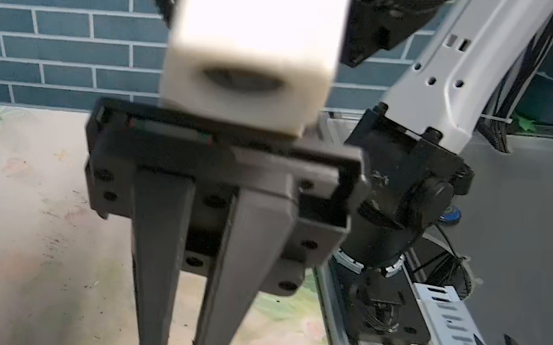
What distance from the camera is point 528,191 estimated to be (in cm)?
68.7

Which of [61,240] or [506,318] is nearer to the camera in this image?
[61,240]

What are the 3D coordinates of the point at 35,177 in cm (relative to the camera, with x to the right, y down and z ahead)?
(-30.4, 0.5, 48.8)

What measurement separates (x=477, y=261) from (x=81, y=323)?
1.404ft

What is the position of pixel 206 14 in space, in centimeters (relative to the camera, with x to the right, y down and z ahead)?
(-1.2, -2.5, 7.4)

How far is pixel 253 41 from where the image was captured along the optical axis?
75mm

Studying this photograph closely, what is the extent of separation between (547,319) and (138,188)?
0.487 metres

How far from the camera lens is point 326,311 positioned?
45.2 cm

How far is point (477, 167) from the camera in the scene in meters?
0.715

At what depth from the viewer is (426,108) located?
0.398 m

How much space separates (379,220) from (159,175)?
0.329m

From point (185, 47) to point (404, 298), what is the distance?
0.437 meters

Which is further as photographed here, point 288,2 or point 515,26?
point 515,26

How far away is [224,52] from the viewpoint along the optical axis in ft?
0.245

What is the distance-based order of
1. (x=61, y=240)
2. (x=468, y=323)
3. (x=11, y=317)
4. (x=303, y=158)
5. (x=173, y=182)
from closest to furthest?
(x=173, y=182) < (x=303, y=158) < (x=11, y=317) < (x=61, y=240) < (x=468, y=323)

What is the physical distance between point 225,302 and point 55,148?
508 mm

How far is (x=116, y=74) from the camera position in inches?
26.38

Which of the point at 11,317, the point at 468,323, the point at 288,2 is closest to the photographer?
the point at 288,2

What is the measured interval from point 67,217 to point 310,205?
37.1 centimetres

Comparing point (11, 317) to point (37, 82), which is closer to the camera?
point (11, 317)

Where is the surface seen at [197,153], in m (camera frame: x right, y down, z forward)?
(-0.028, -0.006, 0.147)

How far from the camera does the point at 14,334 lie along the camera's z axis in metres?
0.325

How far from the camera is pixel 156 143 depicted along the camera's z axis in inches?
5.72
